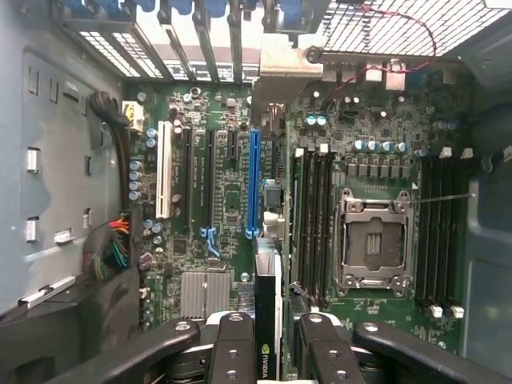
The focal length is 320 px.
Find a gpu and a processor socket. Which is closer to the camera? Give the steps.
Gpu: pixel (267, 280), depth ≈ 12.7 cm
Processor socket: pixel (372, 241), depth ≈ 29.8 cm
Comparison: 12.7 < 29.8
Closer to the camera: gpu
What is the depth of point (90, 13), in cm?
17.9
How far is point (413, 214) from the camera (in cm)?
29.9
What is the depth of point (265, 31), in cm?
18.4
